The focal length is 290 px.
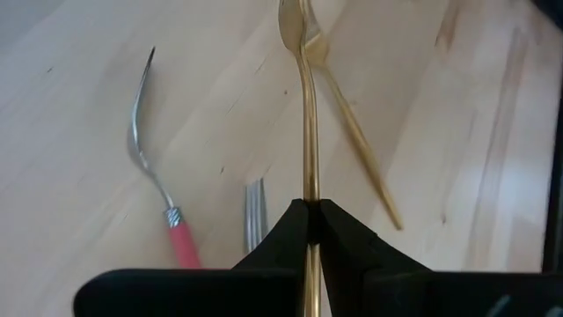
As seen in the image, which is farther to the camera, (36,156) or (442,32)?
(442,32)

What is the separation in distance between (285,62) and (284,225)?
0.518 feet

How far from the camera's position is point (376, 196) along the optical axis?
21.1cm

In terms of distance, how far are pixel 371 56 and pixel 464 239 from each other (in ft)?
0.56

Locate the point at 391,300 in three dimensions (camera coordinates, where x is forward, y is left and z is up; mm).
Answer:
(46, -18, -23)

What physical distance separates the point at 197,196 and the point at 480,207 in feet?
0.79

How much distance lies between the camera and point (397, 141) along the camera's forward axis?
0.23m

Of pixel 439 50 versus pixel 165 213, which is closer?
pixel 165 213

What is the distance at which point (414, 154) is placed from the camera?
0.771 feet

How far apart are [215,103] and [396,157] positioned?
144mm

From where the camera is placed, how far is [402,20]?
26.8 centimetres

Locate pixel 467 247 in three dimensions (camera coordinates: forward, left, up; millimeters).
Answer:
(233, -152, -71)

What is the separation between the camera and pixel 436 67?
10.67 inches

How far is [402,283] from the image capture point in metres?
0.04

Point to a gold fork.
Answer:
(307, 114)

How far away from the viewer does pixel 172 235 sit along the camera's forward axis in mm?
144

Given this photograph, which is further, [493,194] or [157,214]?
[493,194]

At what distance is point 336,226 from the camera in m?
0.08
